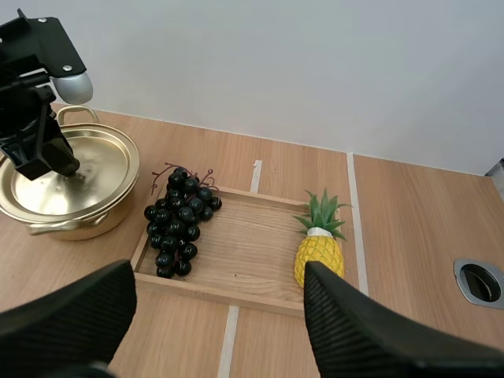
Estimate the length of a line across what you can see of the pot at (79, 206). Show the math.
True size: about 16.4 cm
Edge pixels: (23, 222), (127, 135)
Size in pixels = sqrt((127 - 23)^2 + (222 - 135)^2) = 136 px
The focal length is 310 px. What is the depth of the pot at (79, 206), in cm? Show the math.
Depth = focal length * true size / size in pixels = 310 * 16.4 / 136 = 37.4 cm
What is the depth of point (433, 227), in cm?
47.9
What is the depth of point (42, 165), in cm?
27.8
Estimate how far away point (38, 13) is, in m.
0.44
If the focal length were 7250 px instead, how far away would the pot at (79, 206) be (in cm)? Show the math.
Depth = focal length * true size / size in pixels = 7250 * 16.4 / 136 = 874.3 cm
